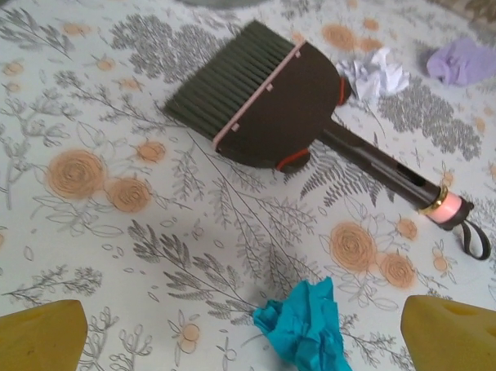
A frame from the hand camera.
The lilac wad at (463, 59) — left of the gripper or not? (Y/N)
N.
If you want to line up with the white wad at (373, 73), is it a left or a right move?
Right, as far as I can tell.
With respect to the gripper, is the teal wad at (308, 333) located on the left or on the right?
I'm going with right.
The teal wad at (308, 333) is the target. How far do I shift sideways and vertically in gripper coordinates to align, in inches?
The sideways and vertical offset from the gripper's axis to the teal wad at (308, 333) is 1.6 in to the right and 3.5 in down.
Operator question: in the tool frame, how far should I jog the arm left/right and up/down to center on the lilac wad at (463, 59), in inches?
Go 9.2 in to the right and 2.3 in up.
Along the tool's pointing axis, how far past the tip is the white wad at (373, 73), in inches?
Approximately 9.4 in.
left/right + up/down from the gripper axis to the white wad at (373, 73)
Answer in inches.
To line the gripper up with the white wad at (373, 73) in its own frame, it should move 4.8 in to the right and 1.8 in up.
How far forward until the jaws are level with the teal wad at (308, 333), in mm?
I'd say 70 mm.
